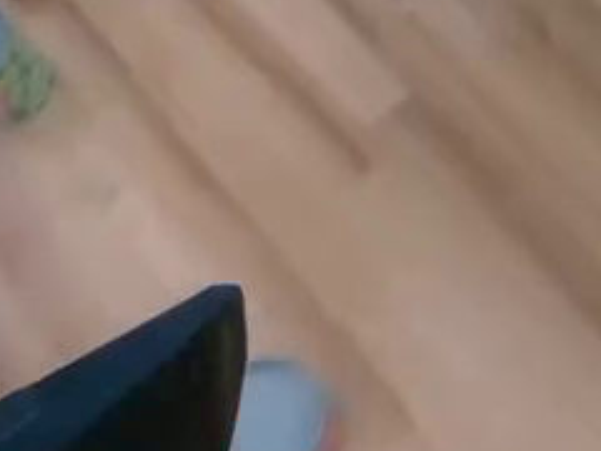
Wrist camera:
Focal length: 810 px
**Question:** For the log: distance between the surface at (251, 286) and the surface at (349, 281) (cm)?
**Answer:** About 5.9 centimetres.

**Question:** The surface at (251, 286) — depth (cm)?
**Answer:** It's 50.4 centimetres away.

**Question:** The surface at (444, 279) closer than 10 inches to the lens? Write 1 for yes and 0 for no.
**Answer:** 0

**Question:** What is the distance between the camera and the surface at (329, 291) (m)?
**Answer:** Somewhere near 0.492 metres.

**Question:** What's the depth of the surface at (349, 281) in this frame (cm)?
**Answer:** The camera is 49.1 centimetres from the surface at (349, 281).

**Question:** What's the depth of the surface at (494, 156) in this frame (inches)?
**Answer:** Maybe 19.6 inches.

